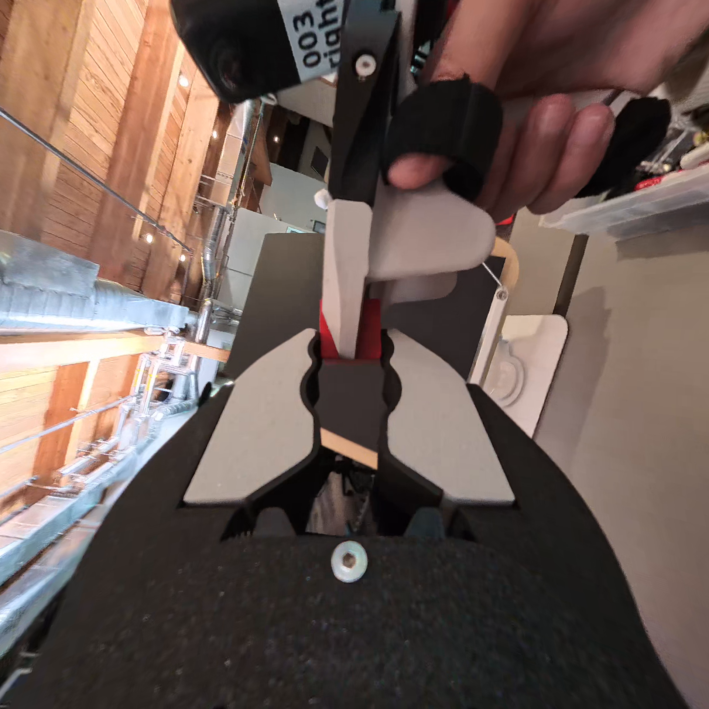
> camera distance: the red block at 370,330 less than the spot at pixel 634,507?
yes
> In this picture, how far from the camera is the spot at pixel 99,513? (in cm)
411.3 centimeters
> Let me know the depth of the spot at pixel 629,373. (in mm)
323 millimeters
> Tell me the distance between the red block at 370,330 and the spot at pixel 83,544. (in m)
5.303 meters
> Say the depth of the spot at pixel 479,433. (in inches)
3.0 inches
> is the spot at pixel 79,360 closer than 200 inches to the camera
yes
